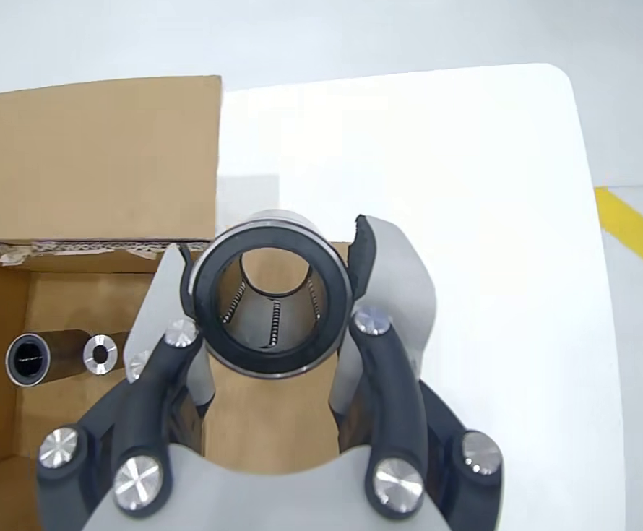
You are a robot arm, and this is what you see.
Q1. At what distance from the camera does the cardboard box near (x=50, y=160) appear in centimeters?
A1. 22.5

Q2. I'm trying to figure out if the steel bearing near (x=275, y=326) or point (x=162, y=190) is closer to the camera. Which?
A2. steel bearing near (x=275, y=326)

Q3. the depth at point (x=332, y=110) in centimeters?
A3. 40.6

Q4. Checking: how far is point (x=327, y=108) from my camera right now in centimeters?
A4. 40.6

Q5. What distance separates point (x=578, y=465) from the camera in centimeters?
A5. 34.0

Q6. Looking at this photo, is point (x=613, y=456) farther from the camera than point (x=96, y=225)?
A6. yes

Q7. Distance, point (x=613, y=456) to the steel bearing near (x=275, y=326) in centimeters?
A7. 40.3

